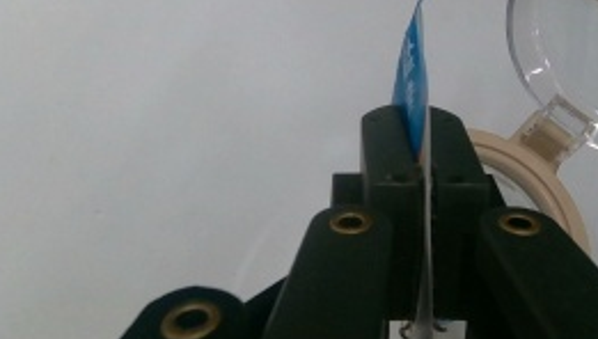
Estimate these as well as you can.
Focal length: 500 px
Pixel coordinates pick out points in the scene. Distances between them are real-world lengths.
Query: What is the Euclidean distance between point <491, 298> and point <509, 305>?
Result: ~0.9 cm
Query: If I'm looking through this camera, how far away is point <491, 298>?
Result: ~7.2 cm
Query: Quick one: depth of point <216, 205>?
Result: ~25.2 cm
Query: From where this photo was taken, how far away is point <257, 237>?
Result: ~24.6 cm
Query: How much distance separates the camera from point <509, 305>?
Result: ~6.3 cm
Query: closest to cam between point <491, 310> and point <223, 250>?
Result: point <491, 310>
